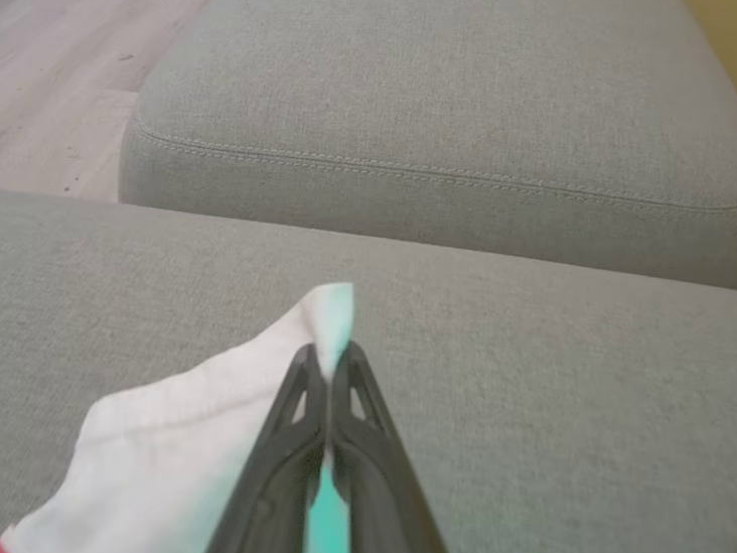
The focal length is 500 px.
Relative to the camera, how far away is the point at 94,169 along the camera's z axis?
0.892 metres

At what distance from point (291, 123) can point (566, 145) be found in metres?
0.207

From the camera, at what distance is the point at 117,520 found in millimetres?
125

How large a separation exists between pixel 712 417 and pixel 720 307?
8.7 centimetres

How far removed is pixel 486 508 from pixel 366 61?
0.367 m

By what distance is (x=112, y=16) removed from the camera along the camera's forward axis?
1316 millimetres

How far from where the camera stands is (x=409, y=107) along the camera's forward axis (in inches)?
15.79

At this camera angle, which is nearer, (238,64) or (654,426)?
(654,426)

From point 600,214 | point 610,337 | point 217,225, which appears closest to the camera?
point 610,337

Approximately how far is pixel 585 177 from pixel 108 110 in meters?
0.992

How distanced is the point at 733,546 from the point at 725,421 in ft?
0.181

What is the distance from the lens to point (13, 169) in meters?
0.886

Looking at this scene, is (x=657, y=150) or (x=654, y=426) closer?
(x=654, y=426)

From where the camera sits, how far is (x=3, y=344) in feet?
0.662

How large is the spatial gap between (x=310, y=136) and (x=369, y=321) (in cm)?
21.0

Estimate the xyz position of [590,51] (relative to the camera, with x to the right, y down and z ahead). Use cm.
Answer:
(18.9, -19.2, 45.7)

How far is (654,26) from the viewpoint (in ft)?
1.688

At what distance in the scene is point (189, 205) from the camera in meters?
0.405

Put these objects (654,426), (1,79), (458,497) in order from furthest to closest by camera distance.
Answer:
(1,79), (654,426), (458,497)

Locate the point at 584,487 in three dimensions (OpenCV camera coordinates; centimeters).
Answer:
(7.9, 7.7, 18.2)

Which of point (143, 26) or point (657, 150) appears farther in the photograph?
point (143, 26)

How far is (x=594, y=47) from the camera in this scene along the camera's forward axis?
465 mm

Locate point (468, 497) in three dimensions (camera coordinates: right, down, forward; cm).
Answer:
(3.6, 7.9, 17.5)
